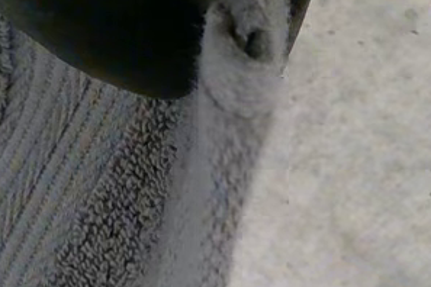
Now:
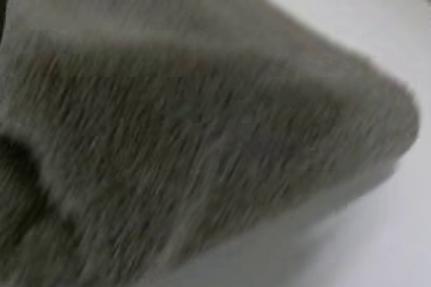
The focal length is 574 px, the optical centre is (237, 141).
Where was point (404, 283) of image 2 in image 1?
out of view
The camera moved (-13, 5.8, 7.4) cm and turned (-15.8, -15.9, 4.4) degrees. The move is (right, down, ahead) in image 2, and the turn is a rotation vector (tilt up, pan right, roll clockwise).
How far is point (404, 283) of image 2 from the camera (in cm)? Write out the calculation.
Same point in image 1: out of view, so can't triangulate
Estimated depth ≈ 39.0 cm
